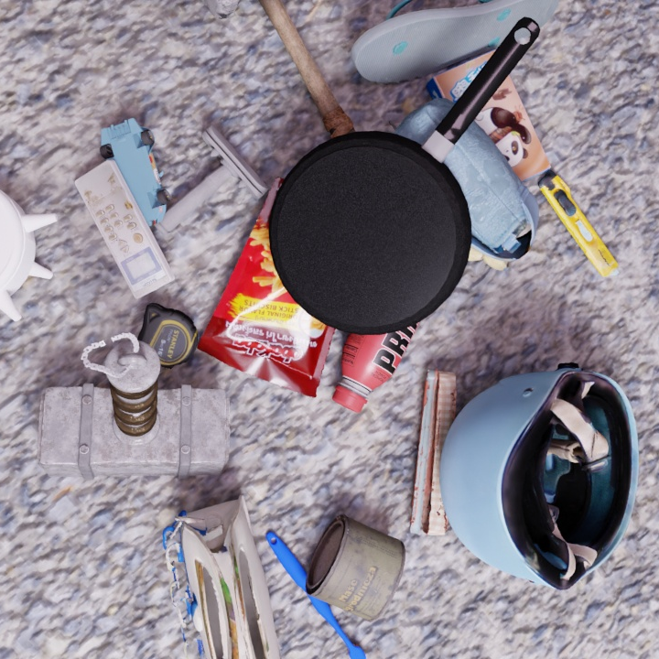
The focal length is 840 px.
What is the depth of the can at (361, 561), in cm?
88.6
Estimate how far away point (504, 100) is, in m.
0.949
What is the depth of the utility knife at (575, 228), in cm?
100.6
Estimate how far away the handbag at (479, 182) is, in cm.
89.2
